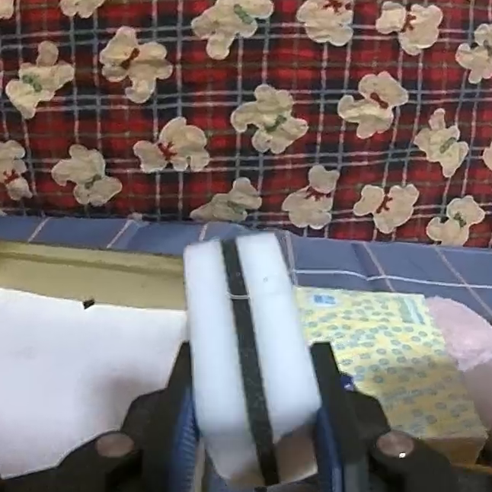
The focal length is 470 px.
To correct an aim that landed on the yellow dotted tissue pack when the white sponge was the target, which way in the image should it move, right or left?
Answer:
Left.
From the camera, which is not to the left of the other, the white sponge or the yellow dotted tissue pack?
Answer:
The yellow dotted tissue pack.
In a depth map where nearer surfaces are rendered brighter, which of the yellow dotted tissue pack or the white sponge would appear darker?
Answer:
The yellow dotted tissue pack.
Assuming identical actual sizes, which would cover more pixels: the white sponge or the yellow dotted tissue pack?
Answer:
The white sponge.
